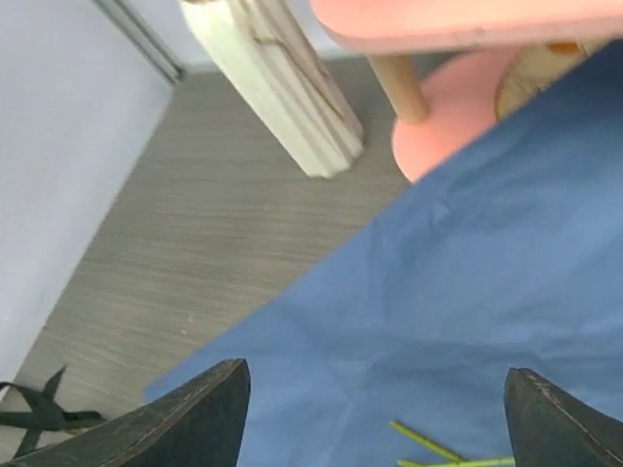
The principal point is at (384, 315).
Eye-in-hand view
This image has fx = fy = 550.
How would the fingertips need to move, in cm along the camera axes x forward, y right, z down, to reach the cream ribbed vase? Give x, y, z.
(28.3, -10.8, -25.1)

